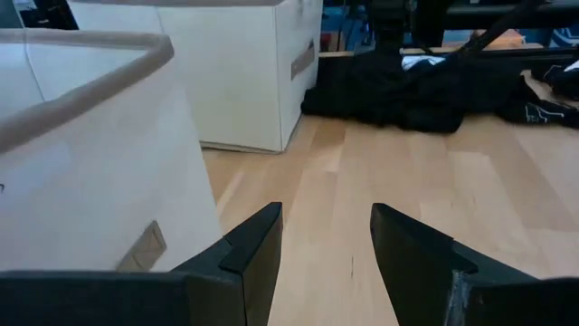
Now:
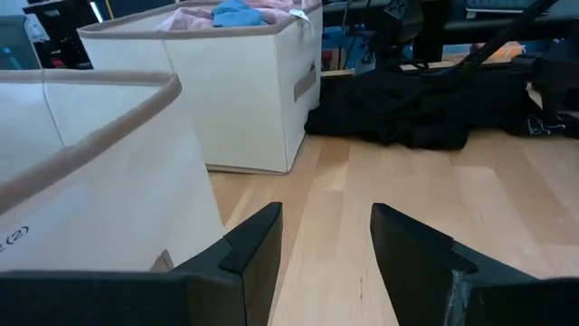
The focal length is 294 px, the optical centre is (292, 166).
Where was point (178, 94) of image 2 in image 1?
[170, 58]
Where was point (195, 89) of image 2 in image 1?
[189, 61]
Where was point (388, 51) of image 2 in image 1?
[389, 32]
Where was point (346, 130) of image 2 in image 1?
[343, 112]
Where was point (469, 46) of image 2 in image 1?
[471, 33]
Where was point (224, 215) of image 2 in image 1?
[217, 193]
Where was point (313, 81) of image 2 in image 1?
[311, 60]
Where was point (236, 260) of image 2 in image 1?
on the gripper
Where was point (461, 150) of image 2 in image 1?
[455, 134]
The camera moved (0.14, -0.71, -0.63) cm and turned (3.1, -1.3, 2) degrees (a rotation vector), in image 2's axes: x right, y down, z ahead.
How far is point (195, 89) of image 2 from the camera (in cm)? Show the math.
In image 1: (189, 61)
Lens distortion: small
Without the rotation = (189, 61) rotated by (-3.1, 1.3, -2) degrees = (195, 83)
Shift in y = 83 - 89 = -6 px, too small to triangulate
Estimated depth ≈ 39.7 cm
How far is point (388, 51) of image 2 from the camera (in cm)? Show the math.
In image 1: (389, 32)
Lens distortion: small
Without the rotation = (389, 32) rotated by (-3.1, 1.3, -2) degrees = (390, 47)
Shift in y = 47 - 51 = -4 px, too small to triangulate
Estimated depth ≈ 61.3 cm
